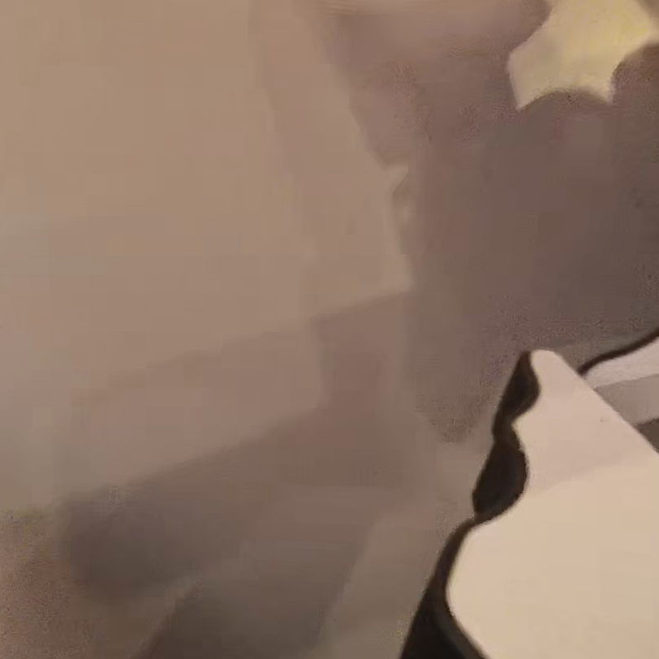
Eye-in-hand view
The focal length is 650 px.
**What's the range from the camera to point x=657, y=493 (metres)?**
0.095

**What's the range from the camera to point x=633, y=204 (metres)?**
0.204

**What's the range from the camera to point x=607, y=373 (metres)?**
0.144

**What's the range from the camera to point x=499, y=622 (metres)?**
0.073

**What's the range from the camera to point x=409, y=614 (metres)?**
0.159

**What's the range from the camera to point x=593, y=16 (metres)?**
0.216

